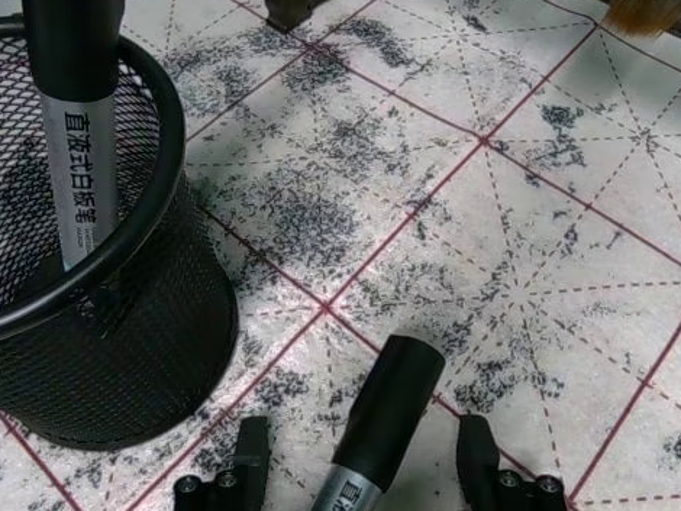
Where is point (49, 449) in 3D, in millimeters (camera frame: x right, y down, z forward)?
(-91, 61, 177)

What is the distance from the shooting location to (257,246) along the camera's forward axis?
21.4 centimetres

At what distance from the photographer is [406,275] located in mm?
207

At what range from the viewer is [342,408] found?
183 millimetres

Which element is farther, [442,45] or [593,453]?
[442,45]

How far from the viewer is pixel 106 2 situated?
113mm

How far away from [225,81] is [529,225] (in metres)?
0.147

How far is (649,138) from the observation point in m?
0.238

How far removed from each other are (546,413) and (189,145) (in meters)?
0.172

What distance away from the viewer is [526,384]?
0.187m

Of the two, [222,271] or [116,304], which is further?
[222,271]

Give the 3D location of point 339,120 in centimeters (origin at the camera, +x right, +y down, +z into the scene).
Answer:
(0.0, -5.8, 24.5)

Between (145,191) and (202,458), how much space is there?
0.101 metres

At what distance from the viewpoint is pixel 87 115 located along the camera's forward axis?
128mm

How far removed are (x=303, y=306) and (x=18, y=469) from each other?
10.3 centimetres

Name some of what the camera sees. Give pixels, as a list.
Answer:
- water-based marker [389, 388]

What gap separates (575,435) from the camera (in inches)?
7.02

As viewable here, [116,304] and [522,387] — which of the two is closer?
[116,304]
